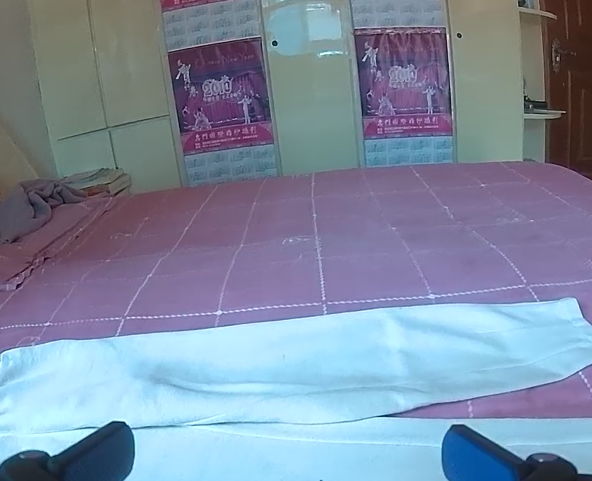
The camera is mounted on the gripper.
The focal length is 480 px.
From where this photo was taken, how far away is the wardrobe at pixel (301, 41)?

approximately 1.86 m

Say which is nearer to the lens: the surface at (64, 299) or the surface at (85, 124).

the surface at (64, 299)

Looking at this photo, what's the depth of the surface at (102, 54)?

approximately 1.85 m

